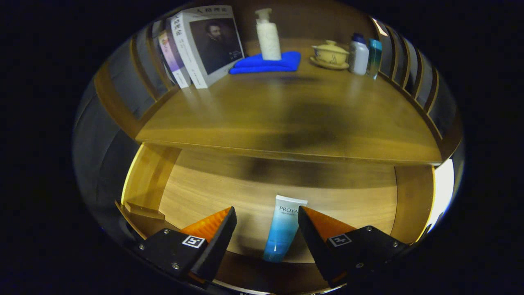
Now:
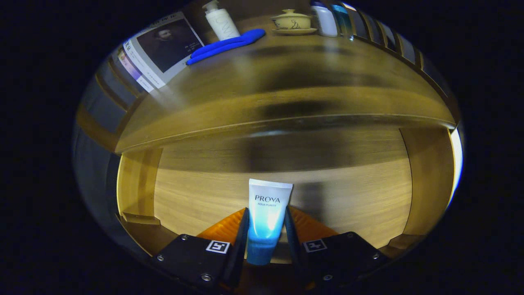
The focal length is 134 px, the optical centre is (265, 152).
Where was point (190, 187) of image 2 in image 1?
[209, 188]
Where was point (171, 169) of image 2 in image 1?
[189, 168]
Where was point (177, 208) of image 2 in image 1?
[188, 206]
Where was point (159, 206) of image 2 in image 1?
[169, 201]
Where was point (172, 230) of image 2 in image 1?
[178, 226]
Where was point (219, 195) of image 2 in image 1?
[238, 199]
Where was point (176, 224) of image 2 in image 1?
[185, 221]
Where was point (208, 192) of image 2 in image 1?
[227, 195]
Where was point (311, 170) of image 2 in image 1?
[319, 187]
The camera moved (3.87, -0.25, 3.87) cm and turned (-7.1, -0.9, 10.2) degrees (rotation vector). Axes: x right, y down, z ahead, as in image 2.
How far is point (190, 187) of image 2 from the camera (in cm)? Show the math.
Match in image 1: (209, 188)
Lens distortion: too large to triangulate
Estimated depth ≈ 19.3 cm
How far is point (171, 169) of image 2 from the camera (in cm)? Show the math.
Match in image 1: (189, 168)
Lens distortion: too large to triangulate
Estimated depth ≈ 21.8 cm
